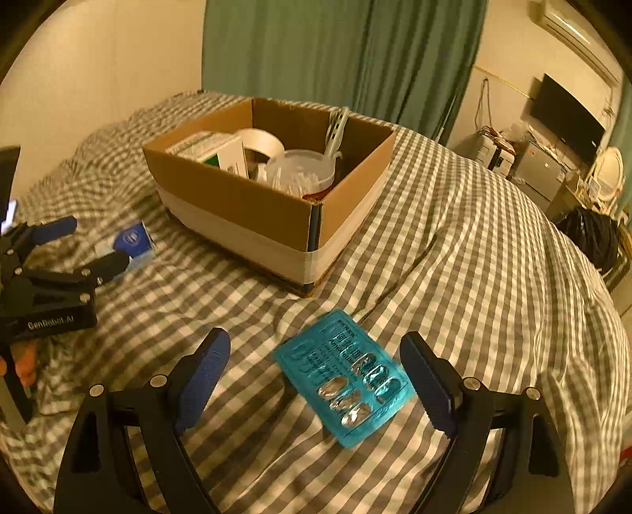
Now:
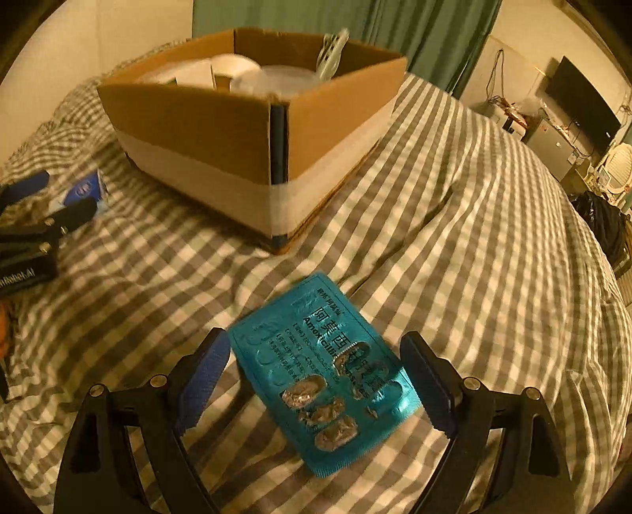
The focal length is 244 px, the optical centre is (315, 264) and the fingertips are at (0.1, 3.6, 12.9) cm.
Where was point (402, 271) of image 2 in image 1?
[396, 305]
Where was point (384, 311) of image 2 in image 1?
[385, 333]
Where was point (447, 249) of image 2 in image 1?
[431, 285]
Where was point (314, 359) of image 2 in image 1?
[338, 366]
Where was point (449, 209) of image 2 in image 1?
[432, 254]
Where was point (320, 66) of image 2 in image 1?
[328, 144]
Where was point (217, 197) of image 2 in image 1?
[259, 256]
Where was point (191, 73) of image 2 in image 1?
[228, 148]
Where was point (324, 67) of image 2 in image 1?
[332, 145]
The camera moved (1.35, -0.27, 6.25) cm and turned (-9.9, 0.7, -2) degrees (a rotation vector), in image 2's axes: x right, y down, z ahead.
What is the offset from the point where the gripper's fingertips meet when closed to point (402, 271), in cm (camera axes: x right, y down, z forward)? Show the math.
In image 1: (396, 305)
Lens distortion: too large to triangulate
Depth ~ 15.5 cm
Right of the camera ~ 5.8 cm
Down from the camera ~ 0.5 cm
From the fingertips = (right, down, depth) - fingertips = (5.8, 0.5, 15.5) - (0.1, 3.6, 12.9) = (5.7, -3.1, 2.6) cm
If I closed now, would that point be between the fingertips? no
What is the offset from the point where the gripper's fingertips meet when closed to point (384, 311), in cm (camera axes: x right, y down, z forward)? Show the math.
In image 1: (385, 333)
Lens distortion: too large to triangulate
Depth ~ 14.0 cm
Right of the camera ~ 4.1 cm
Down from the camera ~ 2.8 cm
From the fingertips = (right, down, depth) - fingertips = (4.1, 2.8, 14.0) - (0.1, 3.6, 12.9) = (4.0, -0.8, 1.1) cm
If I closed now, would that point be between the fingertips? maybe
